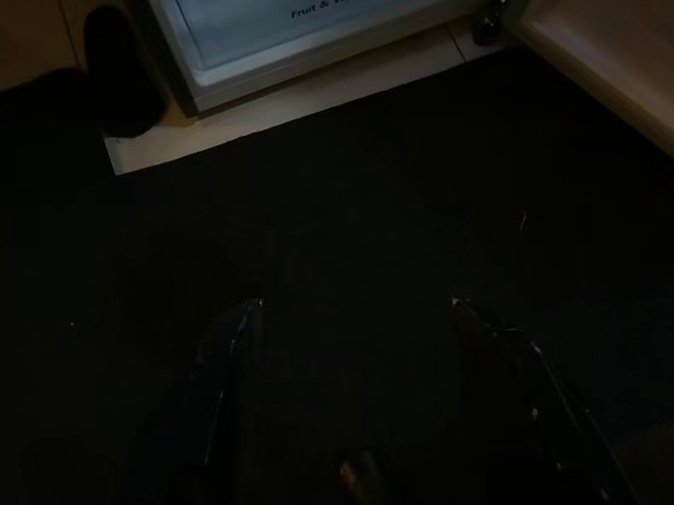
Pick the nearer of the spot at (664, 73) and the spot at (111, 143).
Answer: the spot at (664, 73)
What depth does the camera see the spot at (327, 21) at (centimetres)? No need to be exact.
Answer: about 66 cm
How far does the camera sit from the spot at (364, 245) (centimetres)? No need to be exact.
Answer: about 68 cm
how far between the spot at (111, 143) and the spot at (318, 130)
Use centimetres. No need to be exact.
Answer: about 30 cm
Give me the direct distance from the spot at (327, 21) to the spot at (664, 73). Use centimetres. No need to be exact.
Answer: about 43 cm
